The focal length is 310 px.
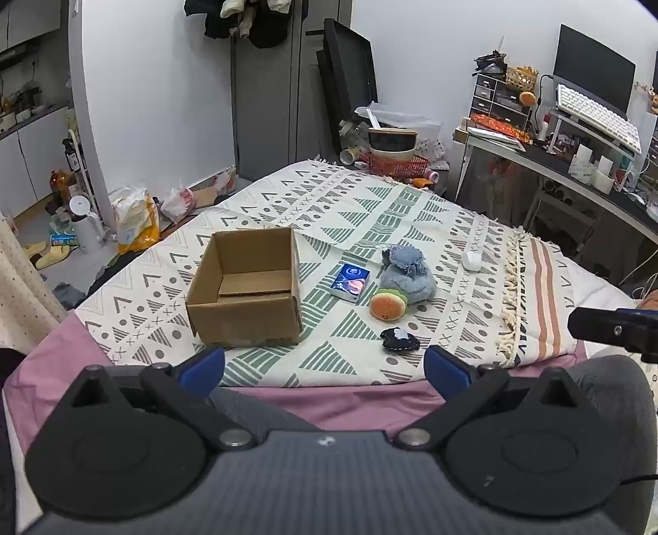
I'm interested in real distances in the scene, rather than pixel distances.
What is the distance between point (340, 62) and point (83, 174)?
4.865ft

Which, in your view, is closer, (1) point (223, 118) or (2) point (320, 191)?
(2) point (320, 191)

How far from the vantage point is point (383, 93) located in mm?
1208

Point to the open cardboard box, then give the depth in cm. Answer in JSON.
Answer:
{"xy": [247, 288], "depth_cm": 57.0}

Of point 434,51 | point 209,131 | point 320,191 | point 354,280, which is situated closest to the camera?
point 354,280

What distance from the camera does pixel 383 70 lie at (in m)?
1.144

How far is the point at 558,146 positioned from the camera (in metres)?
0.763

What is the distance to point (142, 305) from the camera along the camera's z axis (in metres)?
0.532

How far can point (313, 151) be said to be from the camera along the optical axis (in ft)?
5.302

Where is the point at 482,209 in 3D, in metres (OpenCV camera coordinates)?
(0.668, -0.274, 1.158)

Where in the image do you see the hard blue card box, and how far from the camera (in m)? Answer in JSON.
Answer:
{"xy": [351, 282], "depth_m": 0.553}

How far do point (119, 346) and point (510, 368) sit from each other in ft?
2.266

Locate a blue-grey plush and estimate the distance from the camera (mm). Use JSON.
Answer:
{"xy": [407, 277], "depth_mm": 511}

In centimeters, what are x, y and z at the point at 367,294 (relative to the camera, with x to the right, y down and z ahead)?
(7.9, 3.6, 56.4)

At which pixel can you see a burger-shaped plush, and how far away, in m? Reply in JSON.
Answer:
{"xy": [388, 307], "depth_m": 0.497}

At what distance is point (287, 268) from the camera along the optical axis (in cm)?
61.4

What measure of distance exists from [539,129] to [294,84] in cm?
122.4

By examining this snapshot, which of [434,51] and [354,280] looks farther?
[434,51]

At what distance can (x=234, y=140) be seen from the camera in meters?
1.864

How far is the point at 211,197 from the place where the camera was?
5.616ft

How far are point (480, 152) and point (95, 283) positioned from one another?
5.678ft
